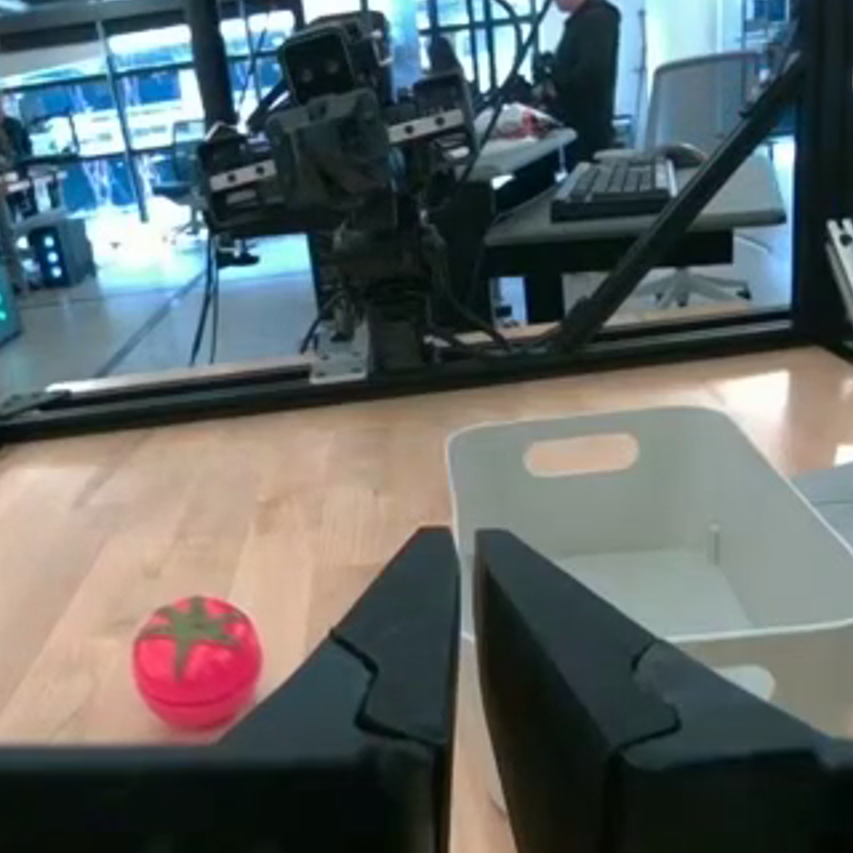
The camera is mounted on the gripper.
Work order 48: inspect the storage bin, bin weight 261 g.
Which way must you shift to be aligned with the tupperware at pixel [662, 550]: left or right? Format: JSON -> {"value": "right"}
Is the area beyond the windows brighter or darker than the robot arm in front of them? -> The area beyond the windows is much brighter than the robot arm.
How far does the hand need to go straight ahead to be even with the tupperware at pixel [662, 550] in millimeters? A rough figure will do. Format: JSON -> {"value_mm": 305}
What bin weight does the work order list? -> 261 g
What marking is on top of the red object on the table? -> It has a green, star-like leaf shape on top.
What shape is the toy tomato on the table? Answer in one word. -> Round
